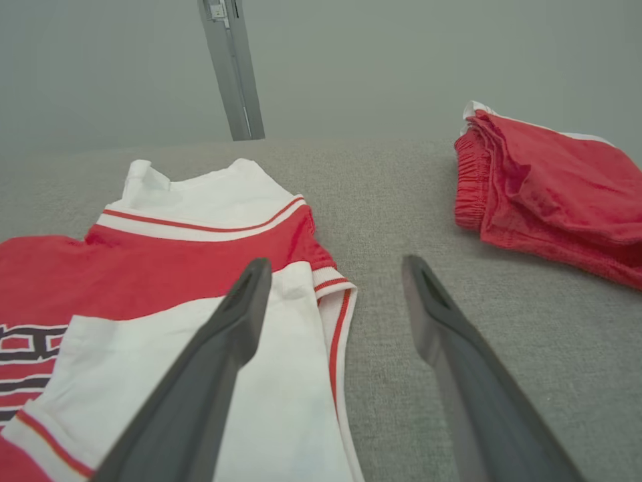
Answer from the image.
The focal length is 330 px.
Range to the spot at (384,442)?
About 14.5 centimetres

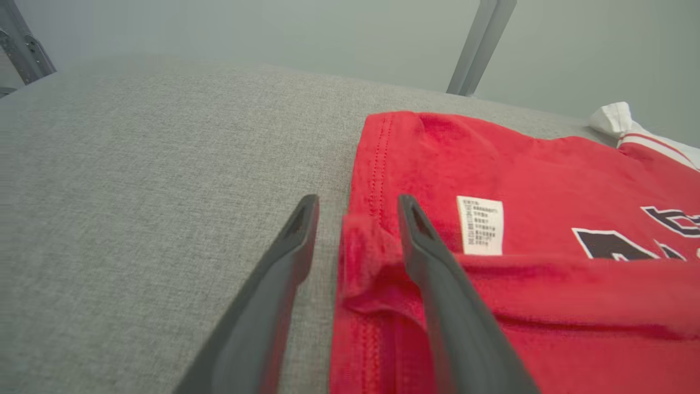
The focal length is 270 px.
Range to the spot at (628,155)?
About 23.5 centimetres

